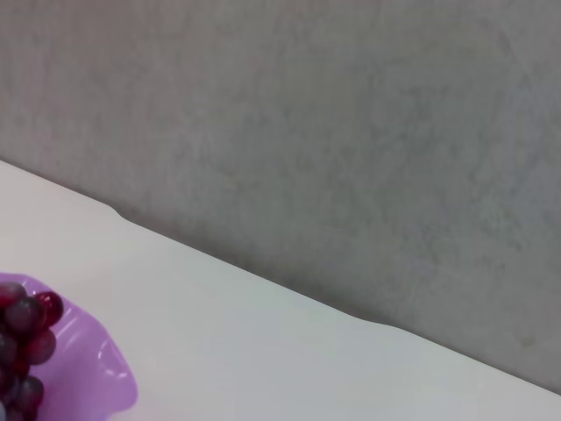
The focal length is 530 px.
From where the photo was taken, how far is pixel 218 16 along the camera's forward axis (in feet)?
2.06

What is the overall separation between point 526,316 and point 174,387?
14.41 inches

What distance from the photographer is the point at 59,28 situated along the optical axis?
72.5cm

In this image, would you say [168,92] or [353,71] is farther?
[168,92]

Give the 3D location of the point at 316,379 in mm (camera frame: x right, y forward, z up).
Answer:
(24, 429, -135)

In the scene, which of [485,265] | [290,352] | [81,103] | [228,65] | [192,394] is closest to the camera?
[192,394]

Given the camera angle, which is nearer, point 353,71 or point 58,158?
point 353,71

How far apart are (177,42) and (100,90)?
136 millimetres

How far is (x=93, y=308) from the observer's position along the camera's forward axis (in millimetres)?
440

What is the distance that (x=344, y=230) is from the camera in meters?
0.60

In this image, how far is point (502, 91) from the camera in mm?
523

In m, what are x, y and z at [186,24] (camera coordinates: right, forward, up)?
(-0.121, 0.646, 0.227)

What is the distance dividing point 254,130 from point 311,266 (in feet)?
0.57

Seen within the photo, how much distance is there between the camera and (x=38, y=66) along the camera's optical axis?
751 mm

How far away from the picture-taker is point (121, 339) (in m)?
0.41

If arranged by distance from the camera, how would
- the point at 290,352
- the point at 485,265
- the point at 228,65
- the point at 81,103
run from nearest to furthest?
the point at 290,352, the point at 485,265, the point at 228,65, the point at 81,103

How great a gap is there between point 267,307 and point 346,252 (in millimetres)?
121

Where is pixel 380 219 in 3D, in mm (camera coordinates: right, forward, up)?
(104, 585, -9)

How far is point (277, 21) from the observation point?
1.968 feet

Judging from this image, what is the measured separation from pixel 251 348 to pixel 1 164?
54.9 cm

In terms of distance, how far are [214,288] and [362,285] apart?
17.1 centimetres

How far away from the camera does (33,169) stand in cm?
78.5

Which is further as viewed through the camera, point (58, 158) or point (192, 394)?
point (58, 158)
